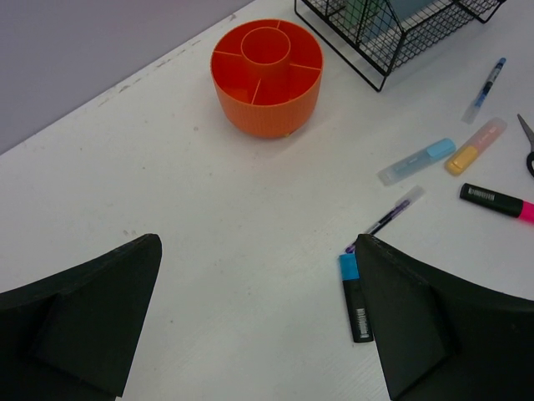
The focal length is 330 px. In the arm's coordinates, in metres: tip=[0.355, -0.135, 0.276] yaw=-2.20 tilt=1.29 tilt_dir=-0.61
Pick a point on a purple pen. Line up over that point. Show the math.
Purple pen: at (409, 200)
Spot straight below the gripper: (274, 305)
Gap right in the image ≈ 0.185 m
Gap up in the image ≈ 0.136 m
Image right, in the arm's axes = (cos(yaw), sin(yaw)) = (cos(-2.20), sin(-2.20)) = (-0.589, -0.808)
Image up, in the arm's axes = (-sin(yaw), cos(yaw)) = (0.808, -0.589)
Move = gap right × image right + gap up × image up = 0.185 × (-0.589, -0.808) + 0.136 × (0.808, -0.589) = (0.001, -0.230) m
New position = tip + move = (0.355, -0.135) + (0.001, -0.230) = (0.356, -0.365) m
Distance to move = √(0.001² + (-0.230)²) = 0.230 m
Already lined up (within 0.02 m)? 0.230 ≥ 0.02, so no
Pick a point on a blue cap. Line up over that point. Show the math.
Blue cap: at (347, 261)
Spot straight below the gripper: (274, 305)
Gap right in the image ≈ 0.093 m
Gap up in the image ≈ 0.051 m
Image right, in the arm's axes = (cos(yaw), sin(yaw)) = (cos(-2.20), sin(-2.20)) = (-0.589, -0.808)
Image up, in the arm's axes = (-sin(yaw), cos(yaw)) = (0.808, -0.589)
Move = gap right × image right + gap up × image up = 0.093 × (-0.589, -0.808) + 0.051 × (0.808, -0.589) = (-0.014, -0.105) m
New position = tip + move = (0.355, -0.135) + (-0.014, -0.105) = (0.341, -0.240) m
Distance to move = √((-0.014)² + (-0.105)²) = 0.106 m
Already lined up (within 0.02 m)? 0.106 ≥ 0.02, so no
